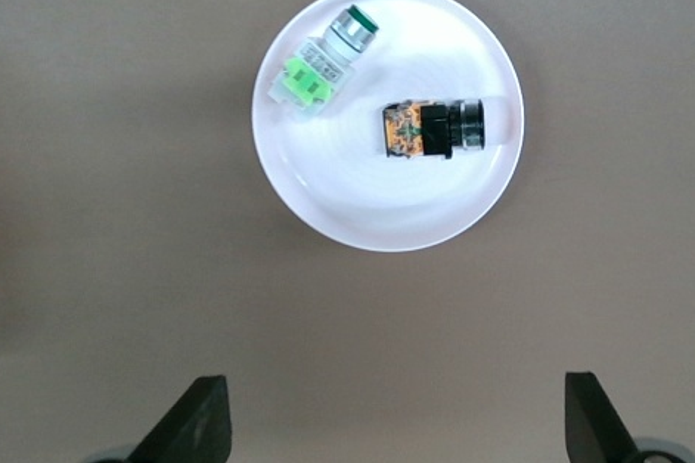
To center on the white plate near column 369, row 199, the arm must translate left.
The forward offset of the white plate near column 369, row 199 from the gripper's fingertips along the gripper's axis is 25.7 cm.
